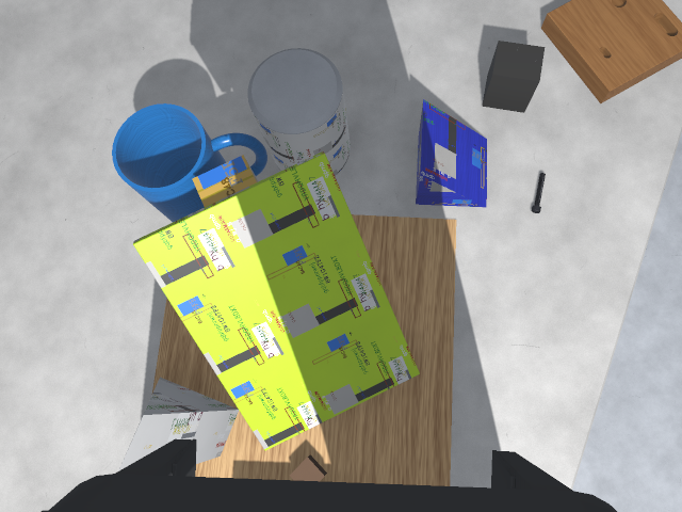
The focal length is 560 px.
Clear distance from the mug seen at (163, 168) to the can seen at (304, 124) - 0.4 cm
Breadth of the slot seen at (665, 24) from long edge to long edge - 1.1 cm
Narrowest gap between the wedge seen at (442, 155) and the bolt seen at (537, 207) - 3.9 cm
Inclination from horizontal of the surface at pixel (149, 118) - 90°
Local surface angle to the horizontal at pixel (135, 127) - 90°
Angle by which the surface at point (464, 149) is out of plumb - 43°
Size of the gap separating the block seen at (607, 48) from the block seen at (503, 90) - 4.2 cm
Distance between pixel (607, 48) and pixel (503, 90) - 11.0 cm
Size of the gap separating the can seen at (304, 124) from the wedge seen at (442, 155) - 6.3 cm
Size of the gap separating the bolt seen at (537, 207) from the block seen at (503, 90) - 6.4 cm
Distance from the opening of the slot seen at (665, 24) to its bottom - 1.1 cm
